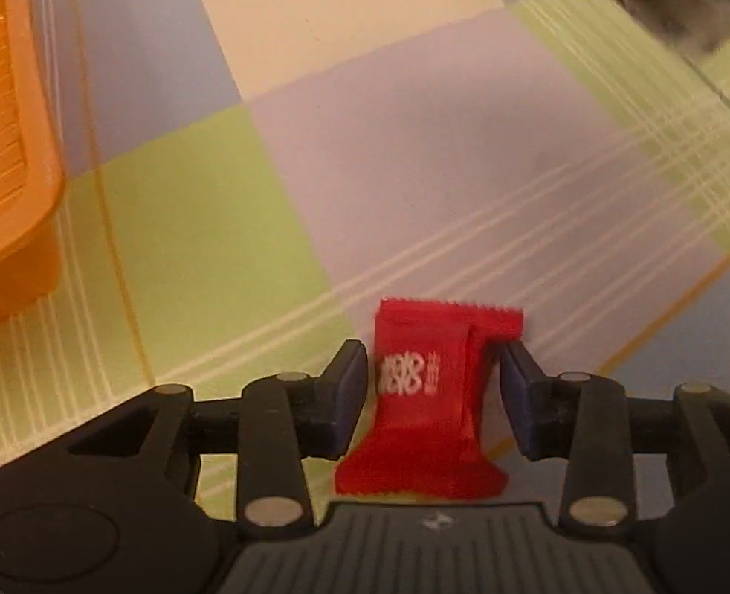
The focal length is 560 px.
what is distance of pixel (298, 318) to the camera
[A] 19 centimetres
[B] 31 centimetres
A
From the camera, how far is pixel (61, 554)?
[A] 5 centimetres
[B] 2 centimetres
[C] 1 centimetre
A
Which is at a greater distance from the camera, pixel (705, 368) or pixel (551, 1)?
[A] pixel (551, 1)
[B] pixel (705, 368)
A
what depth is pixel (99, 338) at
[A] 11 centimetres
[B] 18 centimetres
B
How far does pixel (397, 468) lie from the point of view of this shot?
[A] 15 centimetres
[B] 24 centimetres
A
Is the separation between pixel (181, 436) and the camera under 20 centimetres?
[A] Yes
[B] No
A
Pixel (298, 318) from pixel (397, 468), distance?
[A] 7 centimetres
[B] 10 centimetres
A
